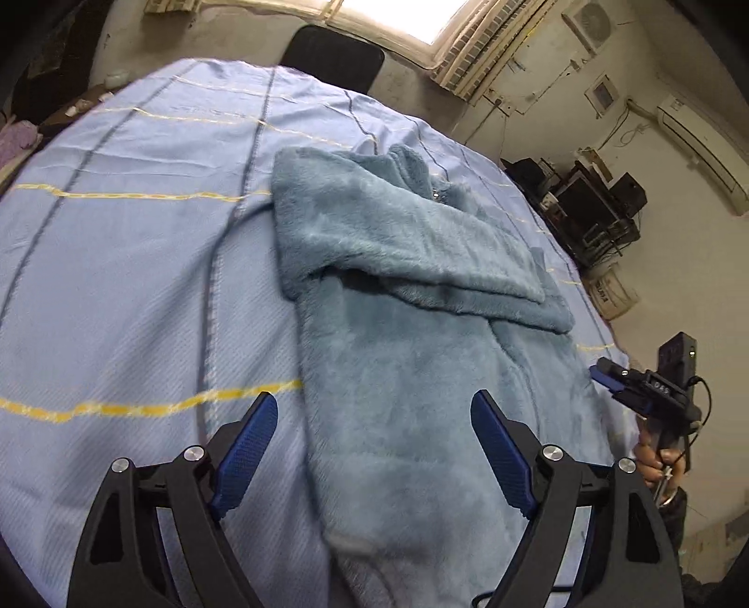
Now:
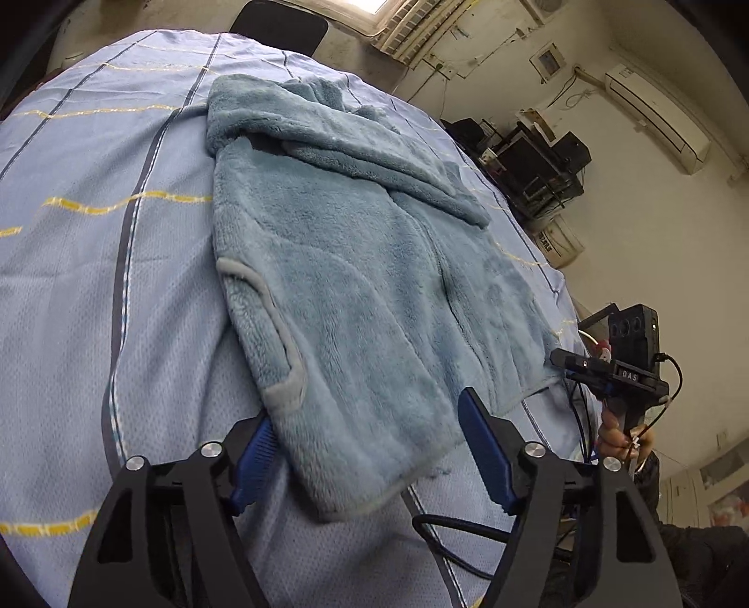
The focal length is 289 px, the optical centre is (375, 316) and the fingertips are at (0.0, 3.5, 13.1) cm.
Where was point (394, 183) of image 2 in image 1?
[498, 314]
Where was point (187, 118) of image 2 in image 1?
[247, 219]
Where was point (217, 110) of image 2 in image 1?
[292, 225]
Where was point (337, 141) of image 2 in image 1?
[445, 273]
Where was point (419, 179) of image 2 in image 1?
[518, 297]
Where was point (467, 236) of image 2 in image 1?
[557, 357]
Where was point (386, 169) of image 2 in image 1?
[490, 296]
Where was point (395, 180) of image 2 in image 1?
[499, 310]
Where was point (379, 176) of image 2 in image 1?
[484, 309]
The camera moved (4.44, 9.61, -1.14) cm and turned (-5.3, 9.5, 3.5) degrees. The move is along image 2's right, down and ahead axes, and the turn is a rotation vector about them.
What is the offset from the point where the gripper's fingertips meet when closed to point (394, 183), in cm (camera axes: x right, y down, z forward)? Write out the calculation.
Match in image 1: (498, 314)
Lens distortion: too large to triangulate
Depth by eye ≈ 25.2 cm
Right of the camera ≈ 1.8 cm
Down from the camera ≈ -12.6 cm
From the fingertips = (right, down, depth) - fingertips = (1.8, -12.6, 25.2) - (0.0, 3.5, 13.1) = (1.8, -16.1, 12.1) cm
Would the fingertips close on that exact spot? no
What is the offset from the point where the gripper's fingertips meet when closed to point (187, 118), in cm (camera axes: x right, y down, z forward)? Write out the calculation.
Match in image 1: (247, 219)
Lens distortion: too large to triangulate
Depth by eye ≈ 15.5 cm
Right of the camera ≈ -15.5 cm
Down from the camera ≈ -16.3 cm
From the fingertips = (right, down, depth) - fingertips = (-15.5, -16.3, 15.5) - (0.0, 3.5, 13.1) = (-15.5, -19.8, 2.4) cm
Would the fingertips close on that exact spot? no
